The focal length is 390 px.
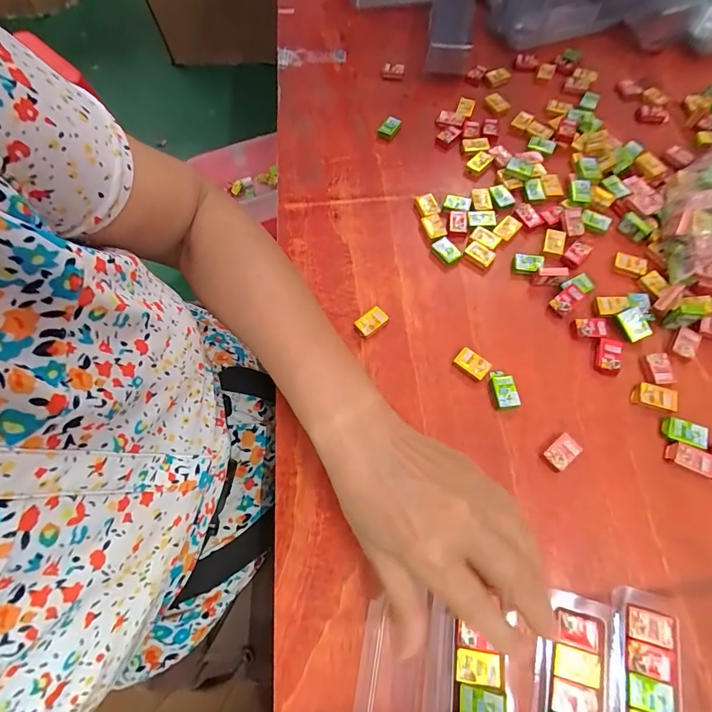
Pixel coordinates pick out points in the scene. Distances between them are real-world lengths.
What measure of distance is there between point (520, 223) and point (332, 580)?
330 mm

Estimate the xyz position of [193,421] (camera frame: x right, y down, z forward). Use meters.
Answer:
(-0.102, 0.041, 0.245)

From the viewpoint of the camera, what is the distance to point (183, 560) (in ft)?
0.837

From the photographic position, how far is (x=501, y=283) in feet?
1.117

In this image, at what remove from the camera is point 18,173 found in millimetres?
169

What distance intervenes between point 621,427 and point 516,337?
0.325 ft

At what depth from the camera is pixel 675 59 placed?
1.500 feet

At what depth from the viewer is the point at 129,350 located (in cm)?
20.7

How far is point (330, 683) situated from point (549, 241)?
37.0 centimetres

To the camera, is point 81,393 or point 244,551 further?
point 244,551

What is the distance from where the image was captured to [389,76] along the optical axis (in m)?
0.442

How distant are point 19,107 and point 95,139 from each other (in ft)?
0.114

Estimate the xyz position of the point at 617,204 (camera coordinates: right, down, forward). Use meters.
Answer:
(0.240, -0.139, 0.357)

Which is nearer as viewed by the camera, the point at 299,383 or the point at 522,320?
the point at 299,383

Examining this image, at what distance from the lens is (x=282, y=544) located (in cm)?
26.7

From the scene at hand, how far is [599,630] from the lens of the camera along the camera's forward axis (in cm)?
23.6

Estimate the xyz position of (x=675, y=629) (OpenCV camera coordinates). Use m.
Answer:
(0.193, 0.165, 0.235)

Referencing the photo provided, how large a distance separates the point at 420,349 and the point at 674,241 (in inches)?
8.96

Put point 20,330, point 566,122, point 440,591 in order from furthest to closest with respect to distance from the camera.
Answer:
point 566,122 > point 440,591 > point 20,330

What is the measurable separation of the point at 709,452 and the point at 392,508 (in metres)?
0.240

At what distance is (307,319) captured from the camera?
0.255 metres

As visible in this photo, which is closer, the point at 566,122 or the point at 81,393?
the point at 81,393

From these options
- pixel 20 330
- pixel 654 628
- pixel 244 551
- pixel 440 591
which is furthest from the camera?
pixel 244 551
